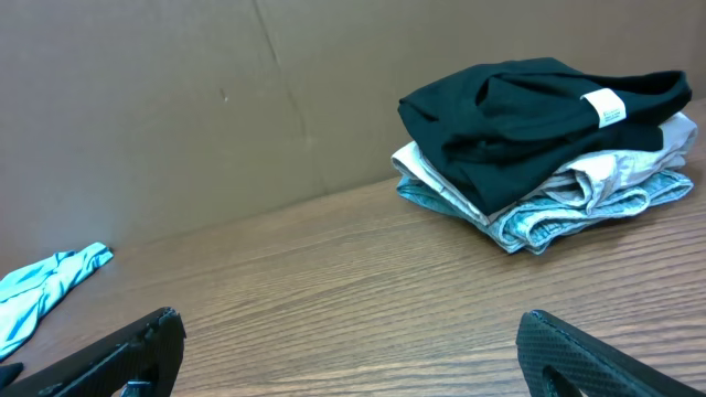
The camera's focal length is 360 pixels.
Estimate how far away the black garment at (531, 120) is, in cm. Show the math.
True size: about 23.6 cm
Edges: (429, 160), (661, 71)
Size in pixels = sqrt((661 - 429)^2 + (160 - 71)^2) = 248 px
Depth = focal length * true size / size in pixels = 360 * 23.6 / 248 = 34.3 cm
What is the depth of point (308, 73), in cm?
55.0
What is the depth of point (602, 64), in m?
0.534
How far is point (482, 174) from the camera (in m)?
0.336
